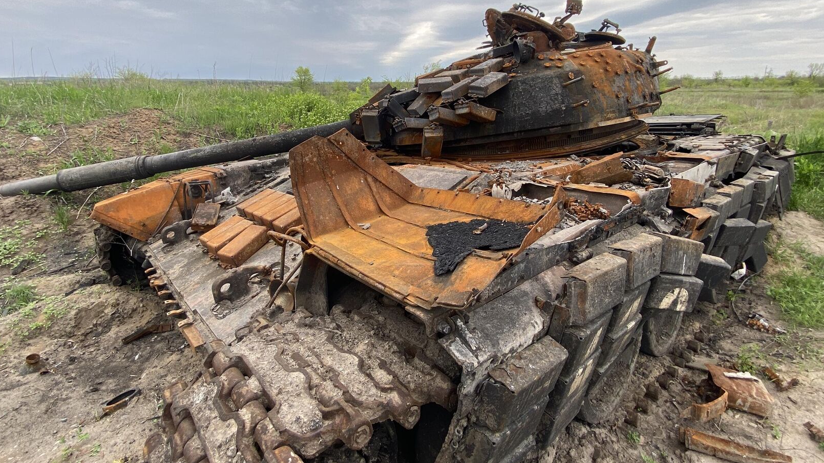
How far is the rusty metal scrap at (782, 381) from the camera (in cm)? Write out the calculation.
Edges: (761, 370), (798, 384)
Real size ≈ 32.4 cm
Apparent size = √((798 − 761)² + (384 − 370)²) = 40 px
Focal length ≈ 450 px
Depth = focal length × real size ÷ apparent size = 450 × 32.4 ÷ 40 = 364.5 cm
